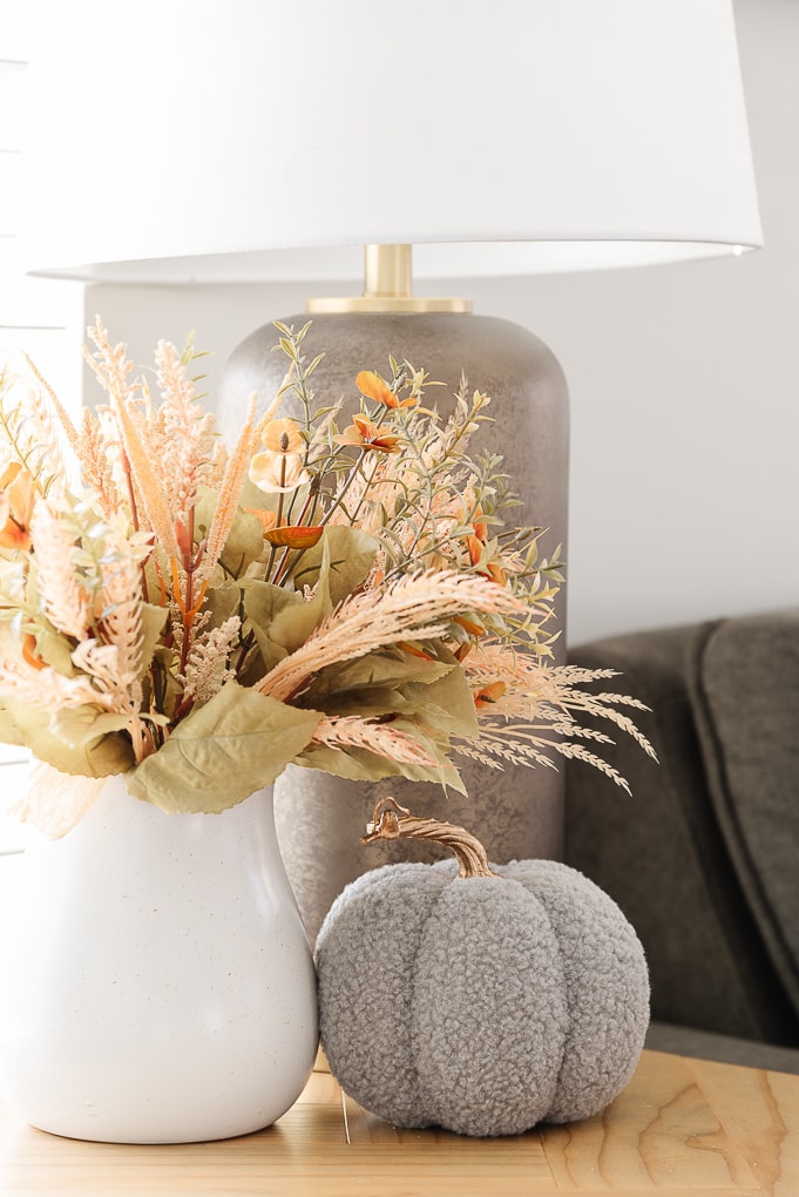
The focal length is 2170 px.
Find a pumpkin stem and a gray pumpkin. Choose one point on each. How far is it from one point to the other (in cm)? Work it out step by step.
Pumpkin stem: at (428, 830), depth ≈ 115.2 cm
Gray pumpkin: at (480, 991), depth ≈ 108.9 cm
Difference across the image ≈ 7.8 cm
Depth difference = 115.2 - 108.9 = 6.3 cm
Straight-line distance = sqrt(difference across the image^2 + depth difference^2) = sqrt(7.8^2 + 6.3^2) = 10.0 cm
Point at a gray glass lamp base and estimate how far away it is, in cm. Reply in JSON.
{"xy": [540, 485], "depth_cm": 130.6}
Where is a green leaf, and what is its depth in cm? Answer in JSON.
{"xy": [223, 753], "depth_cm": 102.3}
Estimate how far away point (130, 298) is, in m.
1.49
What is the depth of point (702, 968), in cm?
159.9
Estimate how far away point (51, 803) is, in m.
1.05
